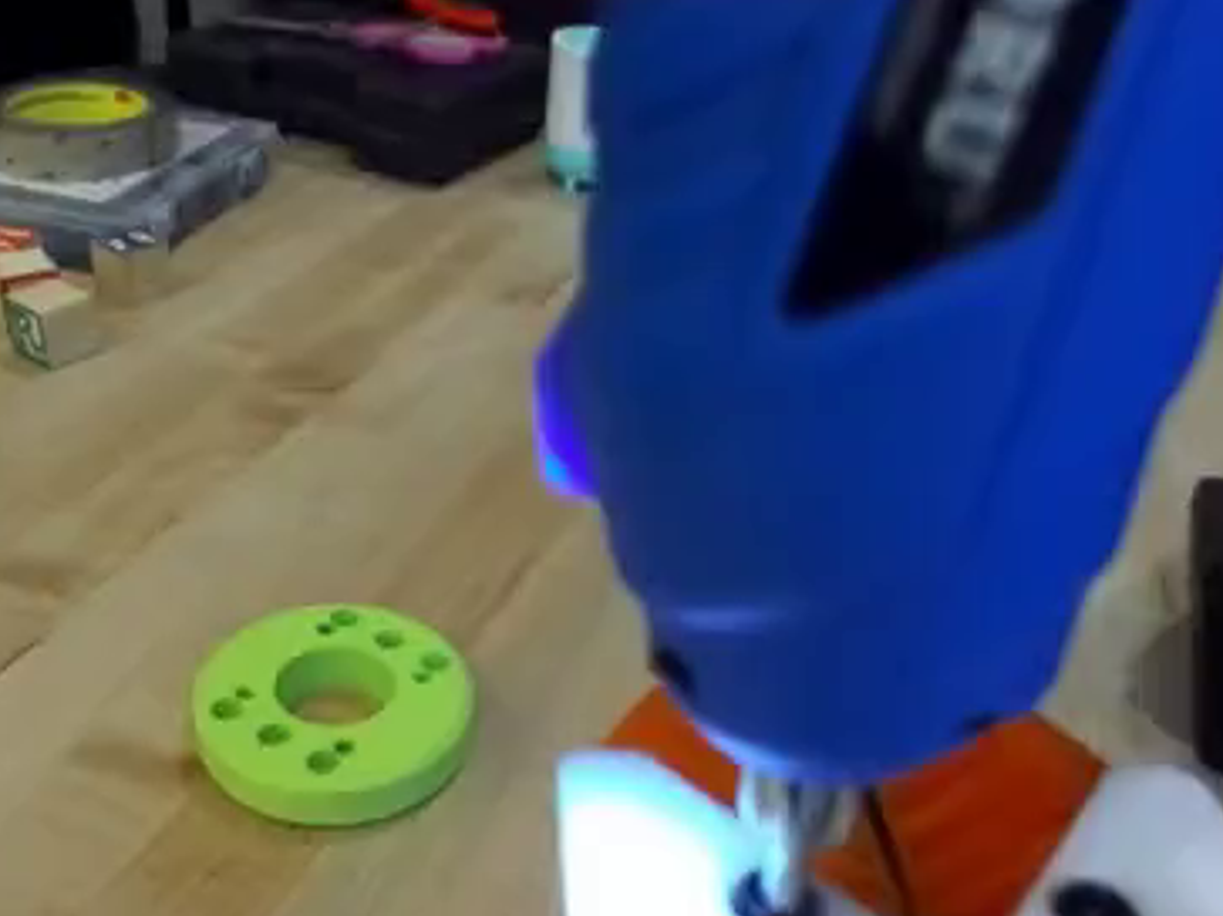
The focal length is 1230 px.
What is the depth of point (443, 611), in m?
0.457
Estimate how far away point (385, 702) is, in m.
0.406
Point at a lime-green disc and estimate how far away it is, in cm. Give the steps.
Pixel: (335, 688)
Edge pixels: (193, 715), (469, 715)
Size in the image = 469 - 193 = 276 px
Real size ≈ 8.5 cm
Depth = focal length · real size / size in the image = 1230 · 8.5 / 276 = 37.9 cm
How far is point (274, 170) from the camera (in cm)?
82.3
